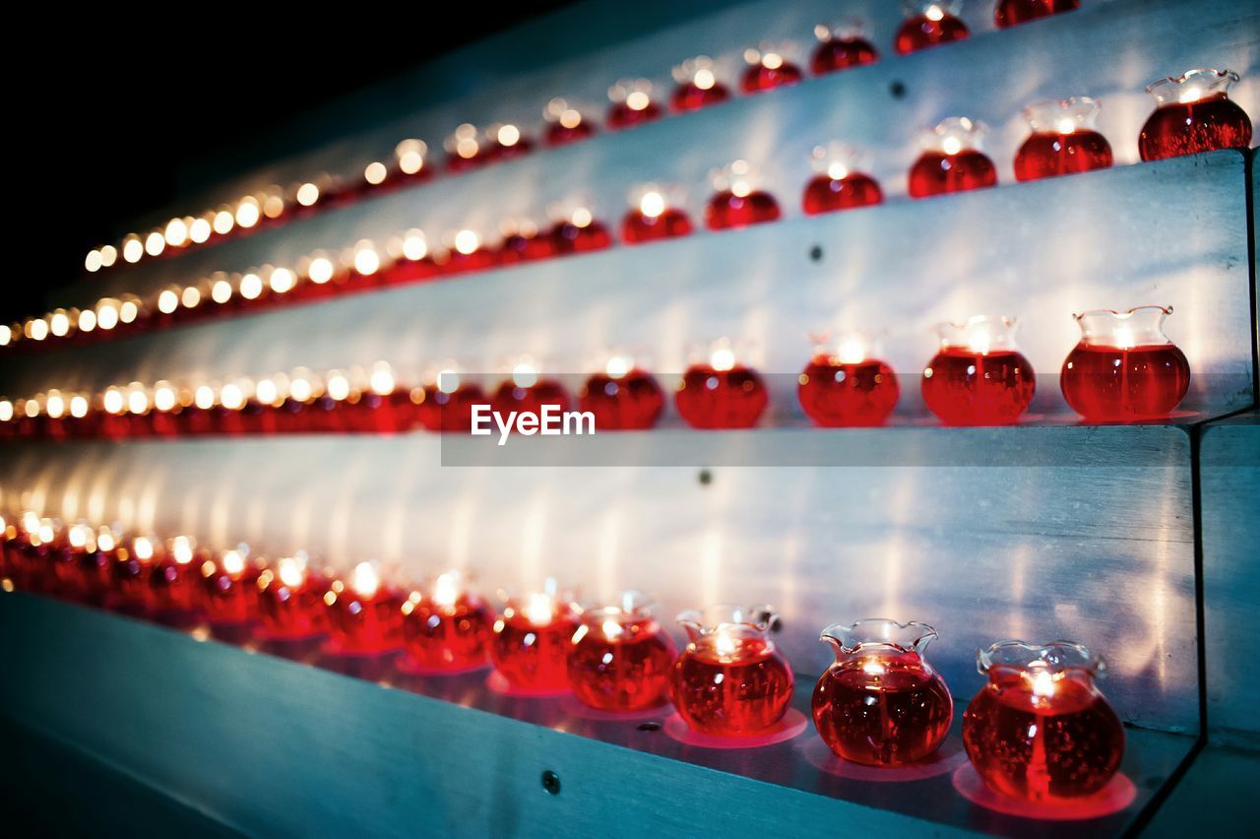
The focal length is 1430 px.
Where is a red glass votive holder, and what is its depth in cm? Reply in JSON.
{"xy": [1042, 723], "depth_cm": 64.0}
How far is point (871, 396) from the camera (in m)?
0.83
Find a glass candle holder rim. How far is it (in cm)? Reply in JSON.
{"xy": [1039, 658], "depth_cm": 68.3}
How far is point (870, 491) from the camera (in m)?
0.85
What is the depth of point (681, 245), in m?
1.02
